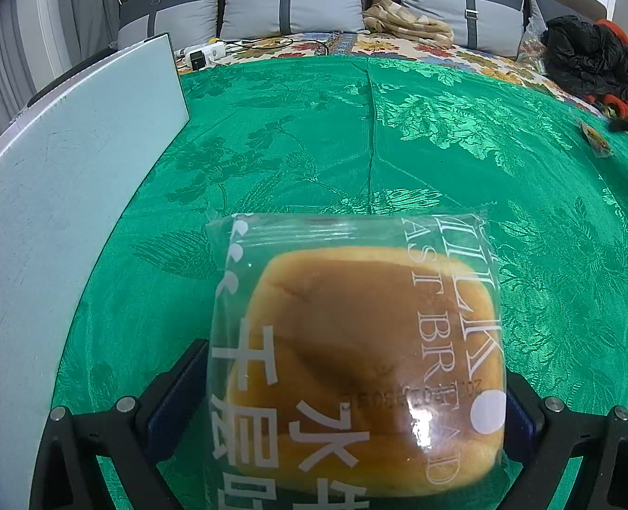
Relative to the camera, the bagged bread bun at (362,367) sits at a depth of 6.8 cm.
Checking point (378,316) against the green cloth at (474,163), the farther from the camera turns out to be the green cloth at (474,163).
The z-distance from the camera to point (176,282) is 13.5 cm.
